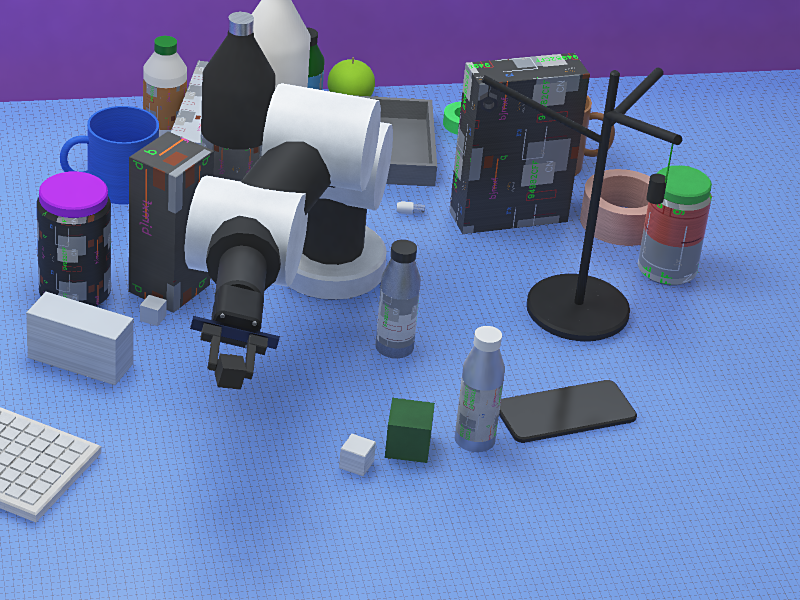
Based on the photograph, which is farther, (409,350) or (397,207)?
(397,207)

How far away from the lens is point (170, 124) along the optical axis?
286.7 centimetres

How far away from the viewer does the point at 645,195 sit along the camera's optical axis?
110.51 inches

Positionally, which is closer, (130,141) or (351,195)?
(351,195)

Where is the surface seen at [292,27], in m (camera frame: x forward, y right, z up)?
(2.628, -0.132, 0.334)

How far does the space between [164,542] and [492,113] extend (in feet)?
2.386

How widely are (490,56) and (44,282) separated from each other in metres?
0.889

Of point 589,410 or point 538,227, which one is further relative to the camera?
point 538,227

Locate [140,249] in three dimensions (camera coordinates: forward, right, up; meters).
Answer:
(2.548, -0.309, 0.060)

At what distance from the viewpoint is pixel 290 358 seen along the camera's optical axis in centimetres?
251.8

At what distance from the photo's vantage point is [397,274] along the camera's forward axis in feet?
8.101

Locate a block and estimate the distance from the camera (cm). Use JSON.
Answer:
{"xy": [409, 430], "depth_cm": 236.0}

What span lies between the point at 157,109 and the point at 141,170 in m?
0.386

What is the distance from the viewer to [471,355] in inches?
92.46

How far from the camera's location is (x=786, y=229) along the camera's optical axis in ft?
9.257

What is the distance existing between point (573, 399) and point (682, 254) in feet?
0.952

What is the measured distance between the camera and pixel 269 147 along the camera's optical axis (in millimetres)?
2397

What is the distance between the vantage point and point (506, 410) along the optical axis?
96.77 inches
